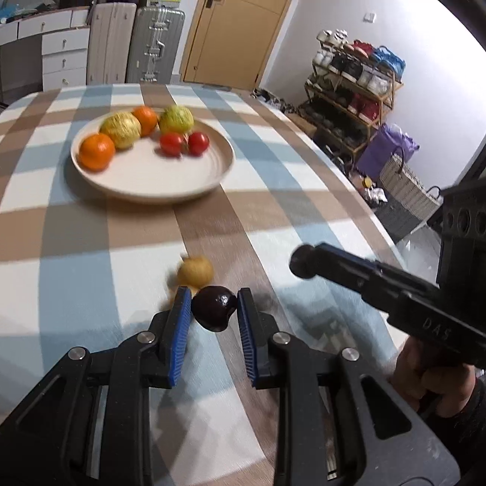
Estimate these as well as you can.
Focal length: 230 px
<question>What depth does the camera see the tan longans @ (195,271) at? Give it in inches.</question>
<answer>approximately 6.4 in</answer>
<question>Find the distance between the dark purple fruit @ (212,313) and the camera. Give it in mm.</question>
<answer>approximately 118 mm</answer>
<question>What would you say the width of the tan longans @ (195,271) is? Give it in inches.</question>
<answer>approximately 1.0 in</answer>
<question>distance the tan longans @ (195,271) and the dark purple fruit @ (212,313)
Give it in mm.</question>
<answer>approximately 49 mm</answer>
